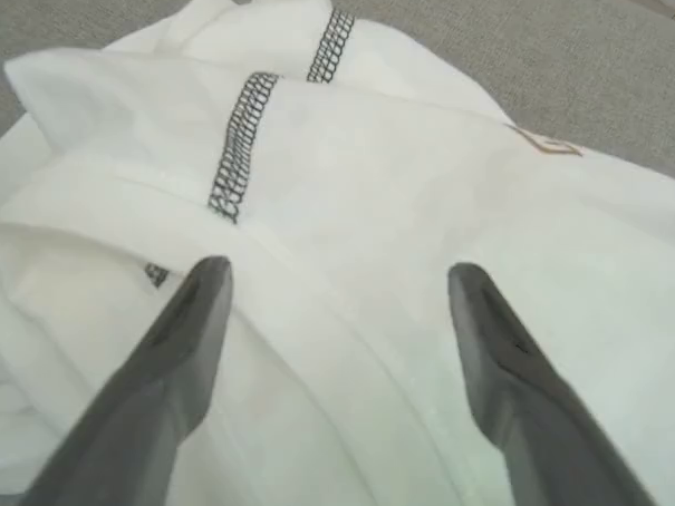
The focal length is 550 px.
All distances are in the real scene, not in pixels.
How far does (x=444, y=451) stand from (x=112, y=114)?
11.4 centimetres

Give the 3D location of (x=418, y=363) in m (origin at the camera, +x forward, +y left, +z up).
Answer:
(0.128, -0.019, -0.026)

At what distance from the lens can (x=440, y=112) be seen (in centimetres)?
15.8

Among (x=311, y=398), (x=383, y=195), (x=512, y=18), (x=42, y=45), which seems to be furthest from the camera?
(x=512, y=18)

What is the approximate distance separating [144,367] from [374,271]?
0.221 ft

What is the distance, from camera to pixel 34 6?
0.230 meters

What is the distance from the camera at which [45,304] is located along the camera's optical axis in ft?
0.409

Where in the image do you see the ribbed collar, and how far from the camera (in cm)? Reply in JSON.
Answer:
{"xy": [330, 315], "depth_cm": 12.7}

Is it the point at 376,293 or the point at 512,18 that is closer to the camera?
the point at 376,293

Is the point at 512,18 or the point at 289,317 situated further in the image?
the point at 512,18

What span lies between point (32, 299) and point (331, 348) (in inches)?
2.76

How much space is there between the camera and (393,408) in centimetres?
12.3

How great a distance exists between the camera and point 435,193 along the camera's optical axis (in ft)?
0.486

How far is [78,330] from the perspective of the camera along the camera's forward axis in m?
0.124

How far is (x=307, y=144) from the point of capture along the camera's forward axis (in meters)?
0.142

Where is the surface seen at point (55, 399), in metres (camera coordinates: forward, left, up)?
(0.126, 0.066, -0.034)

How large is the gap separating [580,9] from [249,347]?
248 mm

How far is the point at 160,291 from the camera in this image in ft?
0.421
